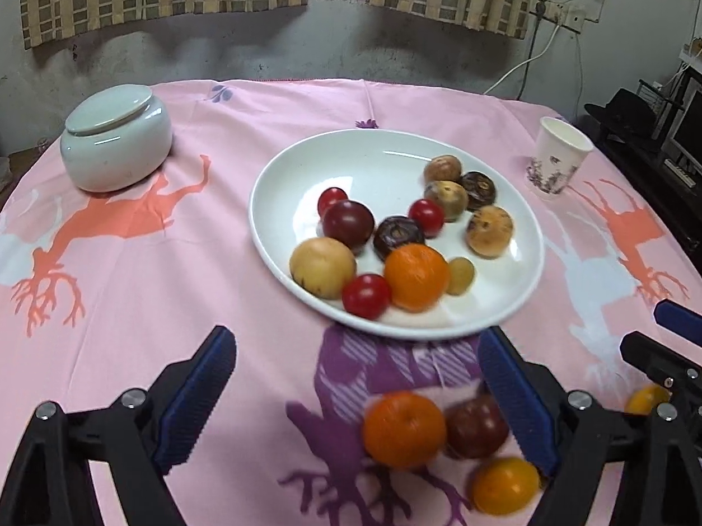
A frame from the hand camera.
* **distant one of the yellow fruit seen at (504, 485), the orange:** The orange
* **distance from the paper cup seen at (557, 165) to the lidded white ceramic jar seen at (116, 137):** 468 mm
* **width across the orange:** 44 mm
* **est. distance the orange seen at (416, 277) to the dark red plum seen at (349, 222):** 65 mm
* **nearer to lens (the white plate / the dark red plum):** The dark red plum
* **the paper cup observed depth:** 337 mm
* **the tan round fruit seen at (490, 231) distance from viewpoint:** 275 mm
